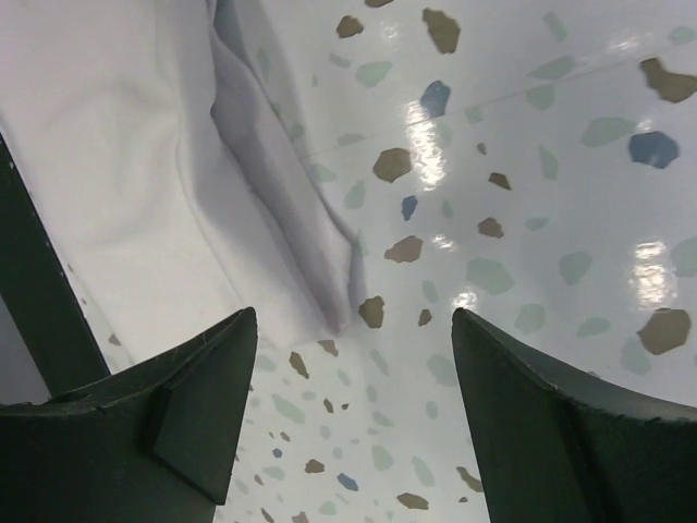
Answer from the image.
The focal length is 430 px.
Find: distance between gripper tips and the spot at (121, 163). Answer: Around 15.4 cm to the spot at (121, 163).
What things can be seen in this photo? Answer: A white cloth, a shiny speckled surface, a dark strip at the left edge and two dark gripper fingers are in view.
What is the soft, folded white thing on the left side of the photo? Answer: It is a piece of white fabric.
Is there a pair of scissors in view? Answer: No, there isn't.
